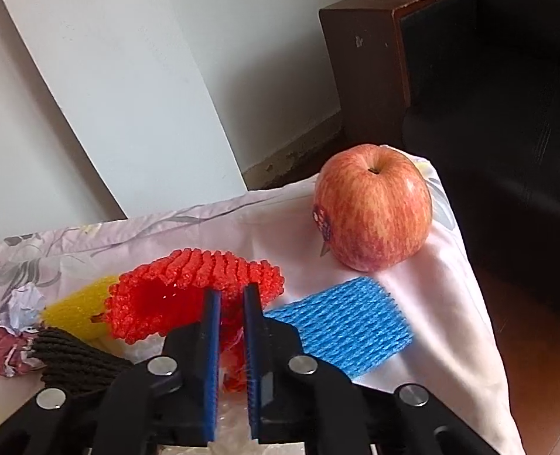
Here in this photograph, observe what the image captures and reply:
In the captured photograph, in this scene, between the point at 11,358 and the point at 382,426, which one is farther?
the point at 11,358

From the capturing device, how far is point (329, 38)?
2.089ft

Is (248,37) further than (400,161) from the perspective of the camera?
Yes

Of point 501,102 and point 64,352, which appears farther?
point 501,102

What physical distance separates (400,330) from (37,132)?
2.379 feet

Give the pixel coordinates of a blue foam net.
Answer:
[345, 327]

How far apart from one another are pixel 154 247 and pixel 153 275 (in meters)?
0.211

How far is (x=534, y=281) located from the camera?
55.2 centimetres

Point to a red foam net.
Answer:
(181,294)

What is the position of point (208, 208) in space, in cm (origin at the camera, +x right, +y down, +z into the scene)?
(-6.3, -1.6, 31.5)

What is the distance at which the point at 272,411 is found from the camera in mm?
69

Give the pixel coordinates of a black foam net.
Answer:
(76, 359)

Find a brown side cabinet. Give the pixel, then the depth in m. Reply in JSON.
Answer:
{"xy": [363, 63], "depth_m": 0.623}

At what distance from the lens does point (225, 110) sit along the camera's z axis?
3.226 feet

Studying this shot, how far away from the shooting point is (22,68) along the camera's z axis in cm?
51.3

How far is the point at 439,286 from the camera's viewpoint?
21.2 centimetres

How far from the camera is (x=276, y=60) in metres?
1.010

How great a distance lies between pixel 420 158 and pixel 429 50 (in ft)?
1.494

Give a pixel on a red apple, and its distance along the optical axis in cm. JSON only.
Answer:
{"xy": [372, 209], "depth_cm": 20.2}

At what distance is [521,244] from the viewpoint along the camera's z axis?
53.2cm

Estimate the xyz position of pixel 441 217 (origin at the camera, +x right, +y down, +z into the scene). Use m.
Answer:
(0.122, -0.006, 0.252)

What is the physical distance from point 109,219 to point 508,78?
97.2 centimetres
